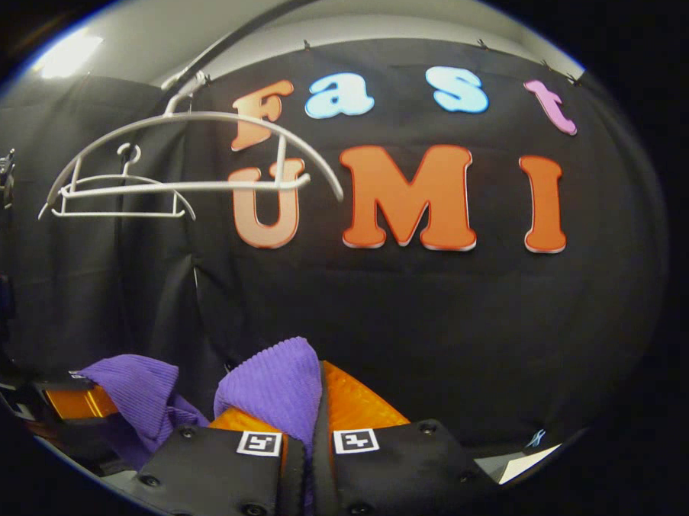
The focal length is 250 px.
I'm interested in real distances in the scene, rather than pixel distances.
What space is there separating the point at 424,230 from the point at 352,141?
0.373 m

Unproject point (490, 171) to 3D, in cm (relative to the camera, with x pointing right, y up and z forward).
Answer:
(42.8, 26.9, 56.3)

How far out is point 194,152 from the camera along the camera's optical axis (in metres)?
0.876

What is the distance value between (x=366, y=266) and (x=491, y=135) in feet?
1.994

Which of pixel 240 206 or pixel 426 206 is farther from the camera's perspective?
pixel 240 206

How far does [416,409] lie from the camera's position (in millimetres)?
662

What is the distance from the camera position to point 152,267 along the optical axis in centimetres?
72.9

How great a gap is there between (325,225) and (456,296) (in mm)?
444

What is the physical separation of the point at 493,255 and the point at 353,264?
0.405 metres

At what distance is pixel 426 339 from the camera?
648mm

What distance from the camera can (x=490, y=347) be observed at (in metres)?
0.593

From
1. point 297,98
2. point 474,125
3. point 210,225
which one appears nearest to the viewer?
point 474,125

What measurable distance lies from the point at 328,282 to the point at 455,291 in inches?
14.60

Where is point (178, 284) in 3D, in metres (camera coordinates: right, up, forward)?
(-0.683, -0.129, 0.839)

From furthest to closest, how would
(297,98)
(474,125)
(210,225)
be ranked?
(210,225), (297,98), (474,125)

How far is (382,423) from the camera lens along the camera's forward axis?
0.079 metres

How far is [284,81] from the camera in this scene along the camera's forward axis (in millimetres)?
722

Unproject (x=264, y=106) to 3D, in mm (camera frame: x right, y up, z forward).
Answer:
(-286, 689, 755)

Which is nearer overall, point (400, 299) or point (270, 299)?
point (400, 299)

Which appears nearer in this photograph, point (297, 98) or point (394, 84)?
point (394, 84)

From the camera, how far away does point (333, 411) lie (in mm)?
90

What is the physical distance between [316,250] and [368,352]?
1.288 feet

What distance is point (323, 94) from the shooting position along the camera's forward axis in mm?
688
